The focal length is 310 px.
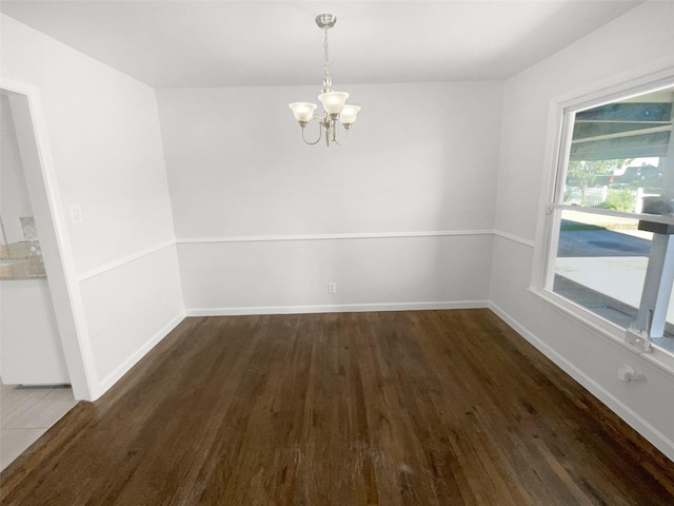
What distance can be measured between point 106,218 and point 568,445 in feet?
11.7

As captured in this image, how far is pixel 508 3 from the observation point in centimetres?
175

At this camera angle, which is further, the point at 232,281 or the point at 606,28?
the point at 232,281

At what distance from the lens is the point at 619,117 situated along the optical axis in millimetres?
2105

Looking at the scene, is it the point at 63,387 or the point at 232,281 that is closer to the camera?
the point at 63,387

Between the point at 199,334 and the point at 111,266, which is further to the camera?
the point at 199,334

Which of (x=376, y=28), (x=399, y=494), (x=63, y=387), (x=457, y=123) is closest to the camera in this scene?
(x=399, y=494)

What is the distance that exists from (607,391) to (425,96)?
2.96 m

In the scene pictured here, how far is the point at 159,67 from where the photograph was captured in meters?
2.64

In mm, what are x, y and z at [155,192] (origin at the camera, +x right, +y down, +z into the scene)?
(-1863, -621, 3219)

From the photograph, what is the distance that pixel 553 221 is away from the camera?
2.68 meters

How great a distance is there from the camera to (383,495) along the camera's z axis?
1567mm

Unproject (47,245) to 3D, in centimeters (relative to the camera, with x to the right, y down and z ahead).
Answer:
(-191, -5, 208)

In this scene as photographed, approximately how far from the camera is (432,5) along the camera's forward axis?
5.75ft

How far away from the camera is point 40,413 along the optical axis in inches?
86.9

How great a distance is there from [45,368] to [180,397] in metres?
1.07

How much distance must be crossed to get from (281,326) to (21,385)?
215 centimetres

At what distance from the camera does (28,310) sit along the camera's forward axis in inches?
89.6

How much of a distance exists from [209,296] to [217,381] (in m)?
1.40

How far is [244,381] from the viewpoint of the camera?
253 centimetres

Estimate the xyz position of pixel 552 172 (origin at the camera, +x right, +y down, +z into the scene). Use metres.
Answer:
(1.80, -0.67, 2.63)

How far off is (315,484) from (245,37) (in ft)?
8.94

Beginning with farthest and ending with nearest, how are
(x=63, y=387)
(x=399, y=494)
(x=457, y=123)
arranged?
(x=457, y=123) → (x=63, y=387) → (x=399, y=494)
